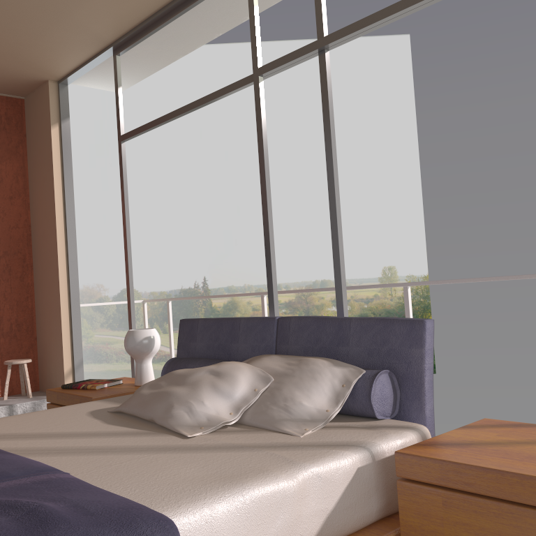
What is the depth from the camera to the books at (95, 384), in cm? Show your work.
Opposite edges: (62, 384), (121, 384)
Actual span across the view ≈ 37.3 cm
Apparent span = 121 - 62 = 59 px
Focal length ≈ 620 px
Depth = focal length * actual span / apparent span = 620 * 37.3 / 59 = 392.0 cm
